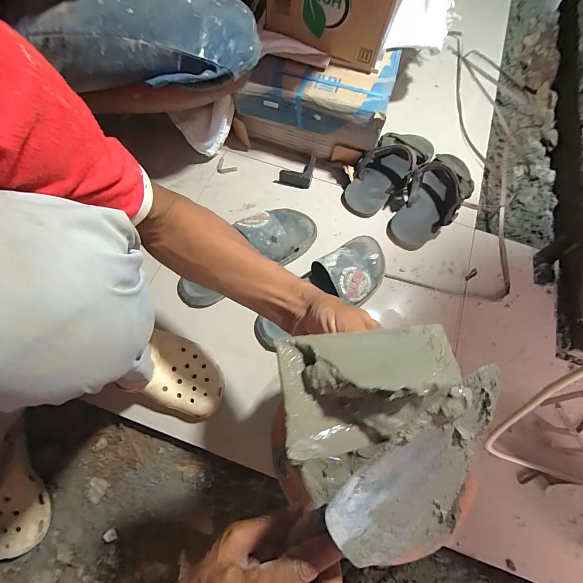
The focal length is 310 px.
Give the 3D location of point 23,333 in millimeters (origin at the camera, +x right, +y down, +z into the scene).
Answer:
(-123, 19, 140)

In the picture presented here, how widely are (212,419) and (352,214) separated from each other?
1.636ft

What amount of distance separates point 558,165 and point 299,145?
0.656 meters

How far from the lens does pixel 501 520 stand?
48.9 centimetres

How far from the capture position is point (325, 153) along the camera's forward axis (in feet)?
2.261

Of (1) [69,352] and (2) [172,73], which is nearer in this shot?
(1) [69,352]

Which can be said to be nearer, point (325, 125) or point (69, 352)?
point (69, 352)

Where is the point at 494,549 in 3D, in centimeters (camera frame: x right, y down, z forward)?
(31.4, 40.0, 47.4)

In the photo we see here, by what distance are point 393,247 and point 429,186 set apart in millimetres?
156

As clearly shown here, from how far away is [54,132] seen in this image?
18.1cm

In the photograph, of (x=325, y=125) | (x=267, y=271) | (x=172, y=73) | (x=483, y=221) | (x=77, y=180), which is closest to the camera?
(x=77, y=180)

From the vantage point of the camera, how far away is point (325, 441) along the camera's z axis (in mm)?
181

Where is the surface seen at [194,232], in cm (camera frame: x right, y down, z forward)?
(-10.9, -6.6, 34.4)

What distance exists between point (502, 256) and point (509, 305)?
0.110 metres

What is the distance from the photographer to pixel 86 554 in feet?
1.576

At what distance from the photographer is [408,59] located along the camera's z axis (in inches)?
33.74

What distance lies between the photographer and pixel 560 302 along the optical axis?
0.605m

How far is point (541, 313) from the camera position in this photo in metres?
0.612

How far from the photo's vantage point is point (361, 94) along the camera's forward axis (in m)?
0.602

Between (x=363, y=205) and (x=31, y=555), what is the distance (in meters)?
0.848

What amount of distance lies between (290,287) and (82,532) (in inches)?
21.12

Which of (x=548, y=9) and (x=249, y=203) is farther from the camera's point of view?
(x=548, y=9)

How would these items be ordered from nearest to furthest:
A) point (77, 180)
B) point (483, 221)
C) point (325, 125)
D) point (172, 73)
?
point (77, 180) → point (172, 73) → point (325, 125) → point (483, 221)
